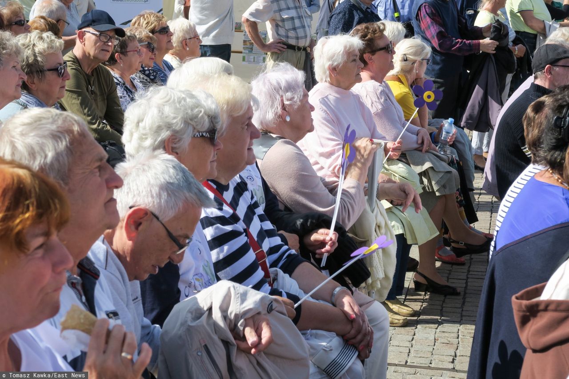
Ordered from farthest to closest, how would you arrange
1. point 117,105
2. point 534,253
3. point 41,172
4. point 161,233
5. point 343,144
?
point 117,105 > point 343,144 > point 534,253 > point 161,233 > point 41,172

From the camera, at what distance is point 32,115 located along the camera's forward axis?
5.54ft

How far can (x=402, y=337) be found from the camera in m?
4.16

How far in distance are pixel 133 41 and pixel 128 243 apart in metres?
3.62

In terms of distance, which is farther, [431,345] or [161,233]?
[431,345]

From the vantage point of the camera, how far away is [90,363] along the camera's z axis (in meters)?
1.34

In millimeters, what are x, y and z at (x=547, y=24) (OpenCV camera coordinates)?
(3318, -2081, 8203)

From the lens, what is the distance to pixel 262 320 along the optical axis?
2115 mm

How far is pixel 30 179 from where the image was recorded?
3.94ft

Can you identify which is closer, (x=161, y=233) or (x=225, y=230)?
(x=161, y=233)

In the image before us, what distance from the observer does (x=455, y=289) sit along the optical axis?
486 centimetres

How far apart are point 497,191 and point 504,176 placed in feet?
1.09

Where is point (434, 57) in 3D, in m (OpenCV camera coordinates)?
(1.69, -1.49, 7.35)

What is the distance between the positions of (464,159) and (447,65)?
2166 mm

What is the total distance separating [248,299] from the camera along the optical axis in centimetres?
207

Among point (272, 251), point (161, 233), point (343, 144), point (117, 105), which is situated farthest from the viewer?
point (117, 105)

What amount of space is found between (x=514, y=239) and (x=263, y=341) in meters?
1.12

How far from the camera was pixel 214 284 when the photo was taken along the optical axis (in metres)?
2.13

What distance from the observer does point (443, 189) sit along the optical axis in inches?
197

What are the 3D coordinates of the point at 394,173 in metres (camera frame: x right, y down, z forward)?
(0.79, -0.11, 4.68)

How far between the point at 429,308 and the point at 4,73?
3.13m

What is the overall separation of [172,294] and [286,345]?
43 centimetres
